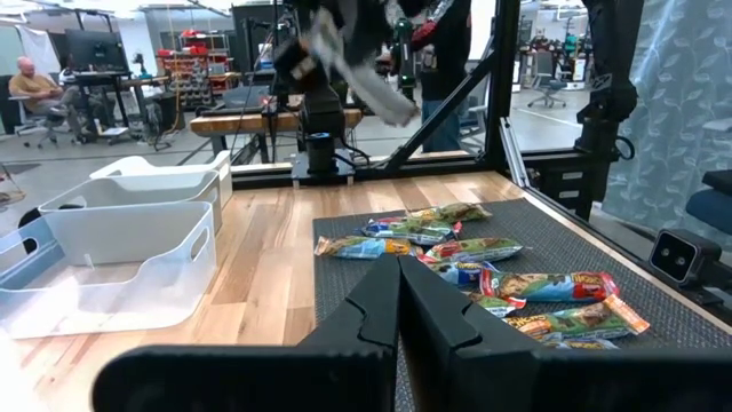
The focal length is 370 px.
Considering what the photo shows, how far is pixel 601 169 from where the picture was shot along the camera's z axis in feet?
2.694

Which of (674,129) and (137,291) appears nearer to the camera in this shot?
(137,291)

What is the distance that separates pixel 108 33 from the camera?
404.0 cm

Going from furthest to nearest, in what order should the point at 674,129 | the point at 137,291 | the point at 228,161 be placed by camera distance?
the point at 674,129, the point at 228,161, the point at 137,291

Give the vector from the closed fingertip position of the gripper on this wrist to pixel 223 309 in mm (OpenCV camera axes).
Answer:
(-164, 86, 281)

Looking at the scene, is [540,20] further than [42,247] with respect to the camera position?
Yes

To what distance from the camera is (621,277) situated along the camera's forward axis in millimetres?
400

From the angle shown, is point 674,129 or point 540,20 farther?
point 540,20

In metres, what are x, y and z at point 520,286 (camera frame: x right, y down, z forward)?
(0.147, 0.074, 0.357)

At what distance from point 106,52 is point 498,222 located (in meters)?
5.024

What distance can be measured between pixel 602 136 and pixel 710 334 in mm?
587

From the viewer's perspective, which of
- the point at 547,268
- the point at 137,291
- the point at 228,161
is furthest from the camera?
the point at 228,161

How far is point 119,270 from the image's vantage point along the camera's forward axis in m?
0.472

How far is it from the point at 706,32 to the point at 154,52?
464.3cm

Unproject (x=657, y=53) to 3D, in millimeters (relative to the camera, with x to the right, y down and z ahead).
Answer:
(1707, -928, 2171)

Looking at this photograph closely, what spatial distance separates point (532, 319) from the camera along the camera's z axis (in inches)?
12.28

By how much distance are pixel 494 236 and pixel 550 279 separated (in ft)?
0.511

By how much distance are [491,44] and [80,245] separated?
2.436 feet

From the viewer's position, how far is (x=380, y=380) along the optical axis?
35 mm

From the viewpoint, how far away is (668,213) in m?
2.314

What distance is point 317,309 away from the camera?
0.382m

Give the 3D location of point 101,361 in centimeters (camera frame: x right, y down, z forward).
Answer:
(-24.1, 13.6, 32.9)

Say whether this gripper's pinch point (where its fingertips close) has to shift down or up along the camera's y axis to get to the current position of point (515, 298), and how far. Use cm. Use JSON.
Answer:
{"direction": "down", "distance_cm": 6.5}

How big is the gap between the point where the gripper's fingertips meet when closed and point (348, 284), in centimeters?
32.2

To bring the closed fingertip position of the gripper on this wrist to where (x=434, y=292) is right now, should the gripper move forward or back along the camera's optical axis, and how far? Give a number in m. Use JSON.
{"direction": "back", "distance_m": 0.032}

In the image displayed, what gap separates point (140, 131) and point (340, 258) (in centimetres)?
481.7

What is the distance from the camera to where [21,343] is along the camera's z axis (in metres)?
0.358
